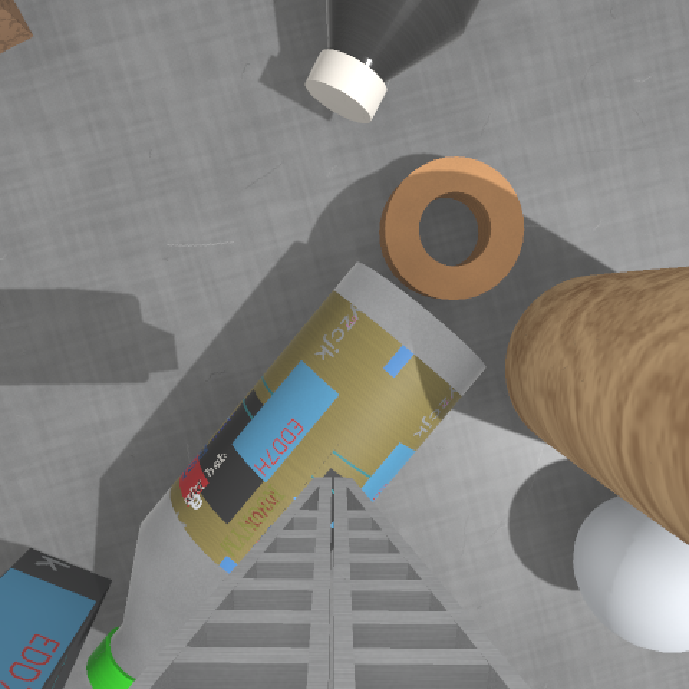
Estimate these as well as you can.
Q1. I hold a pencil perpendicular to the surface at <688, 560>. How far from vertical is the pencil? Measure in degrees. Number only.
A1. 34

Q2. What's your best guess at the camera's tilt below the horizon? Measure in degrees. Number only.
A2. 83

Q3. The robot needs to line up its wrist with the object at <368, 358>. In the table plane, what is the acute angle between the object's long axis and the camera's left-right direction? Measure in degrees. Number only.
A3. 50

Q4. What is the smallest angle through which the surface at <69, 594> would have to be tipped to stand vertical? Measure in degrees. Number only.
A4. 0

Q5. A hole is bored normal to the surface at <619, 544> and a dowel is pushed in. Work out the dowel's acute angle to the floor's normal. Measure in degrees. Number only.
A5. 65

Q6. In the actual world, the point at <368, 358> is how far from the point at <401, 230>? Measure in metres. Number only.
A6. 0.072

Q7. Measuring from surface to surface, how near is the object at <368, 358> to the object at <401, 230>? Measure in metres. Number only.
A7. 0.009

